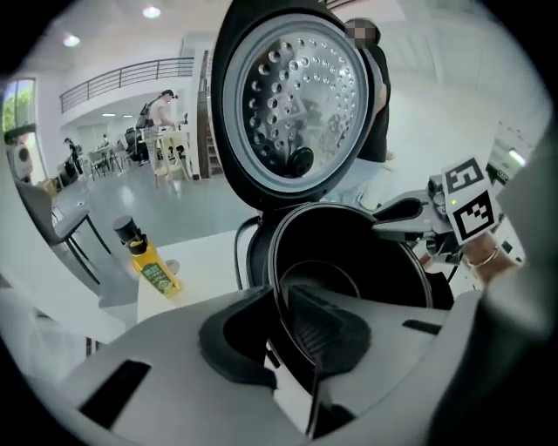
Pick the nearer of the spot at pixel 210,240 and the spot at pixel 382,230. -> spot at pixel 382,230
I'd like to know which is nearer the camera: the spot at pixel 211,190 or the spot at pixel 180,305. -> spot at pixel 180,305
Point to the pot. -> 349,253
